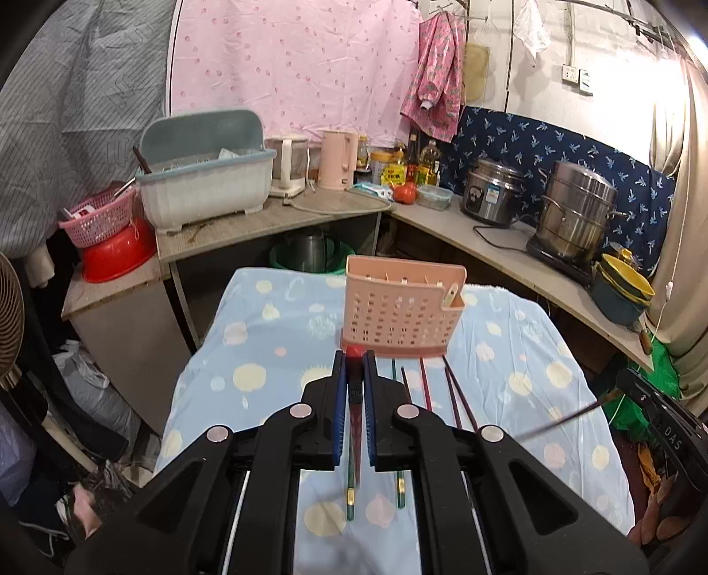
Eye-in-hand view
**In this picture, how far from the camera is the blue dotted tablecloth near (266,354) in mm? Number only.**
416

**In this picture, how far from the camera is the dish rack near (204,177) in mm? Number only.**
584

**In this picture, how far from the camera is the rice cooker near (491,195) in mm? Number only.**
955

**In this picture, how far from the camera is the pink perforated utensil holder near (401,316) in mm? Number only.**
397

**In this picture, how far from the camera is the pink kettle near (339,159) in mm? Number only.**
990

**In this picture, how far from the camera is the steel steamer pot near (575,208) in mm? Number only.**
638

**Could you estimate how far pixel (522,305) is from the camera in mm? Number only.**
566

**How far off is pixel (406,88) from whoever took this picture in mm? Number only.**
1128

